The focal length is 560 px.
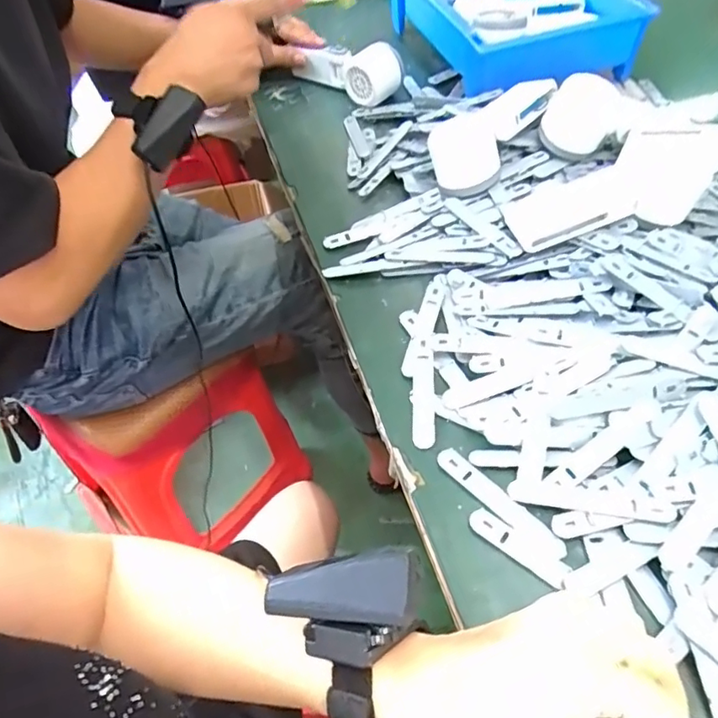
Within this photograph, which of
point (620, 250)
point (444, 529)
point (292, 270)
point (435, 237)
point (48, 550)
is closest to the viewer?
point (48, 550)

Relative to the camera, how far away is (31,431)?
0.73 m

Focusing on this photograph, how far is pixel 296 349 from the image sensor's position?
4.409 feet

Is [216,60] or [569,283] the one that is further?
[216,60]

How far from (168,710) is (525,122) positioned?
55.5 centimetres

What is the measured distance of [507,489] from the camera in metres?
0.36

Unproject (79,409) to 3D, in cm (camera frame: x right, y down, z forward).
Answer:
(-35.2, 6.4, 70.0)

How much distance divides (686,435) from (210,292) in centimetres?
49.4

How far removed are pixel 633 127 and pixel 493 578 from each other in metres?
0.44

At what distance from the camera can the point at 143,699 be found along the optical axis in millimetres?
212

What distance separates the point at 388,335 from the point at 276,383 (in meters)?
0.94

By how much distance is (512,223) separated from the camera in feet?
1.60

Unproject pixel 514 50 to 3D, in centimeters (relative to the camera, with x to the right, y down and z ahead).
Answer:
(17.2, -34.2, 61.5)

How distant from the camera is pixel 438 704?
23.6cm

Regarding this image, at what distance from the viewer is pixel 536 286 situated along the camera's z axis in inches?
18.12

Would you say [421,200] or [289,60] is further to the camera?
[289,60]

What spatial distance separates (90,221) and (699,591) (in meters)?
0.51

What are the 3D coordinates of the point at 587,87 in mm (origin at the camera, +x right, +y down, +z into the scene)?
(212, -252, 516)

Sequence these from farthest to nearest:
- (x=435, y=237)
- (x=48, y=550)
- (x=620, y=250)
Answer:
(x=435, y=237)
(x=620, y=250)
(x=48, y=550)

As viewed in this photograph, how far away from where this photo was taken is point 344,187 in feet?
1.93

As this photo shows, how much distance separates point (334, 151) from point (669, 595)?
0.52 meters

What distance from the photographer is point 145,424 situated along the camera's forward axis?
0.75m

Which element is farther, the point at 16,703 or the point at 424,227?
the point at 424,227
